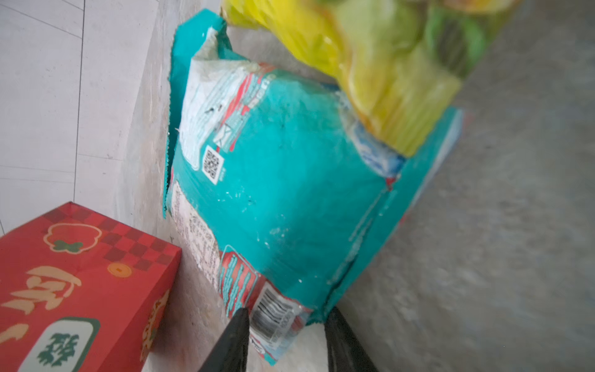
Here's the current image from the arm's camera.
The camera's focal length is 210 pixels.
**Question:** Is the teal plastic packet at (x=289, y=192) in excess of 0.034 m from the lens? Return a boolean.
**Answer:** true

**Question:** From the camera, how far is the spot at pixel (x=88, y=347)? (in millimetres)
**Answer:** 135 mm

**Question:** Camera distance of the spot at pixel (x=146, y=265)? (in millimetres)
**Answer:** 193 mm

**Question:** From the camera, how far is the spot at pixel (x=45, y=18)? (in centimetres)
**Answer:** 27.4 cm

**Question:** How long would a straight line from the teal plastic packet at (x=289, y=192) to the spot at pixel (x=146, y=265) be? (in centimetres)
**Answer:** 18.9 cm

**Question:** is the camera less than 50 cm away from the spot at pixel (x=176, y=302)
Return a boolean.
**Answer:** true

